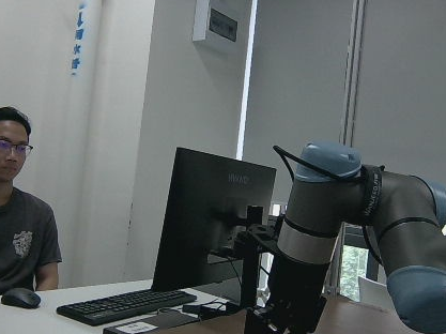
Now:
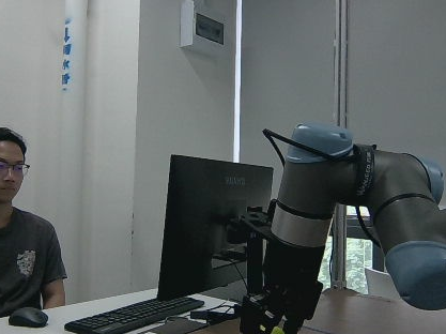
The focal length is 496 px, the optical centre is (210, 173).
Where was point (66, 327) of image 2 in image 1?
[58, 310]
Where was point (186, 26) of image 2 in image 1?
[200, 20]
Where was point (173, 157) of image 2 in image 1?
[178, 150]
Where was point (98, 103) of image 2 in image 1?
[106, 90]
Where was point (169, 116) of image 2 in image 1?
[176, 109]
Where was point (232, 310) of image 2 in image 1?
[224, 307]
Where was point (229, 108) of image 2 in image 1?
[236, 106]
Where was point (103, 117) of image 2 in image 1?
[110, 104]
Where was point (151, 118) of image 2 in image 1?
[157, 109]
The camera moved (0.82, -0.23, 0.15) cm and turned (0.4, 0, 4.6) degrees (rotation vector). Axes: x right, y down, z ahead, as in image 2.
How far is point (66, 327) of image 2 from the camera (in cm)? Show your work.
Match in image 1: (58, 310)
Lens distortion: small
With the camera's turn undone = (58, 310) rotated by (-0.4, 0, -4.6) degrees = (69, 326)
Disparity in x = 69 - 66 = 3 px, too small to triangulate
Estimated depth ≈ 126.8 cm
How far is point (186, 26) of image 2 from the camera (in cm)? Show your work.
Match in image 1: (200, 20)
Lens distortion: small
With the camera's turn undone = (200, 20) rotated by (-0.4, 0, -4.6) degrees = (188, 25)
Disparity in x = 188 - 186 = 2 px, too small to triangulate
Estimated depth ≈ 260.0 cm
